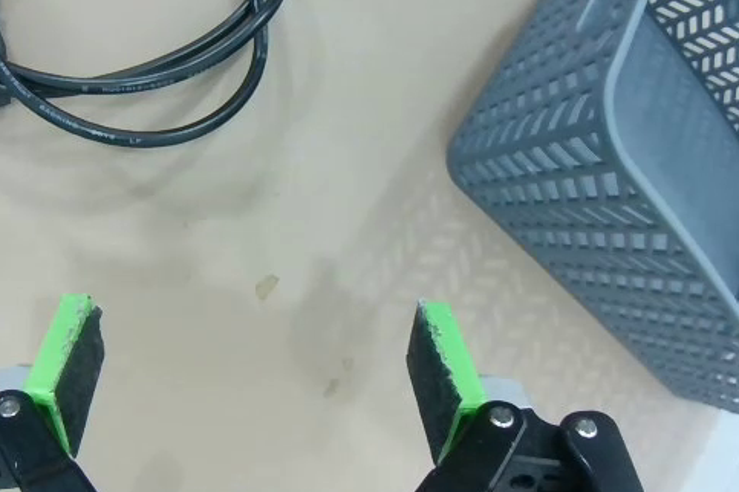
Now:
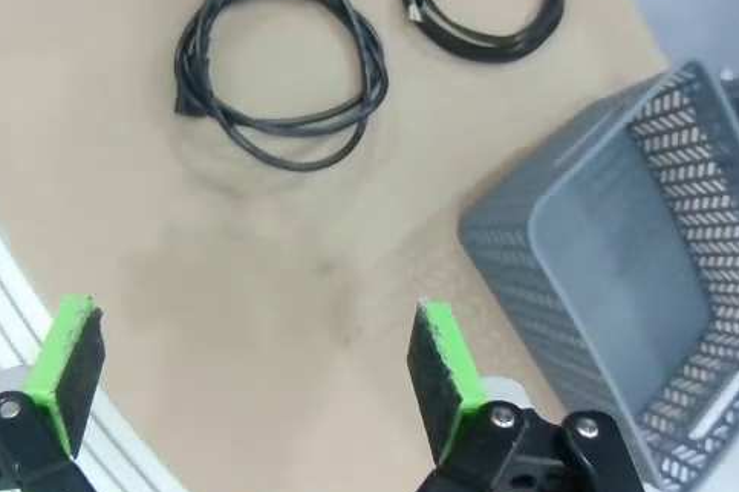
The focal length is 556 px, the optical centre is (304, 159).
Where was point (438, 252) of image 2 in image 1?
[430, 210]
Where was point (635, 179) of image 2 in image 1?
[651, 40]
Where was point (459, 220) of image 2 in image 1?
[448, 154]
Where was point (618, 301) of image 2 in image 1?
[673, 205]
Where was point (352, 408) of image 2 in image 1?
[371, 473]
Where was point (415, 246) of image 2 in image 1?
[394, 211]
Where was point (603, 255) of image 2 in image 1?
[642, 150]
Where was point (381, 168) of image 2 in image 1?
[309, 106]
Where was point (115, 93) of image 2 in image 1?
out of view
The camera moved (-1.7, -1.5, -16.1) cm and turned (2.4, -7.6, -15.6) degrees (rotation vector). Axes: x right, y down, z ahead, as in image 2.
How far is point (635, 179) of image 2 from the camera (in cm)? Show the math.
In image 1: (651, 40)
Lens distortion: too large to triangulate
Depth ≈ 45.9 cm
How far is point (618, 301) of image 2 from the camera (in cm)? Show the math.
In image 1: (673, 205)
Lens distortion: too large to triangulate
Depth ≈ 44.3 cm
